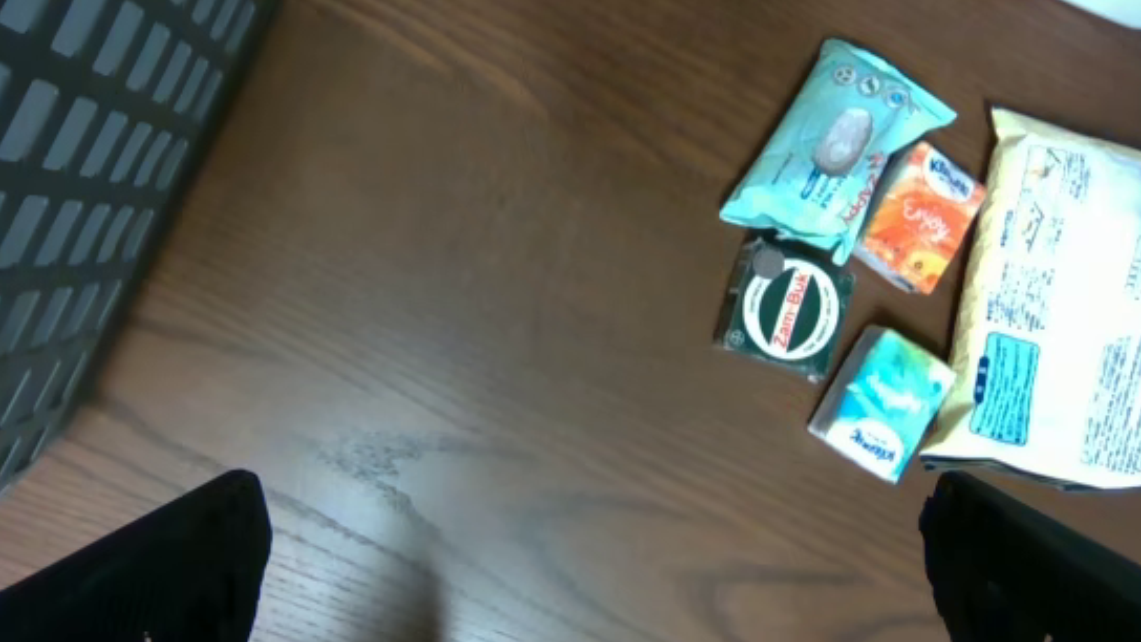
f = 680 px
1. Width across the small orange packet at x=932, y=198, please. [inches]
2.0 inches.
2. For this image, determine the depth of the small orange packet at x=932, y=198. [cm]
38.1 centimeters.
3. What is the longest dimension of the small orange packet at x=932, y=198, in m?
0.074 meters.
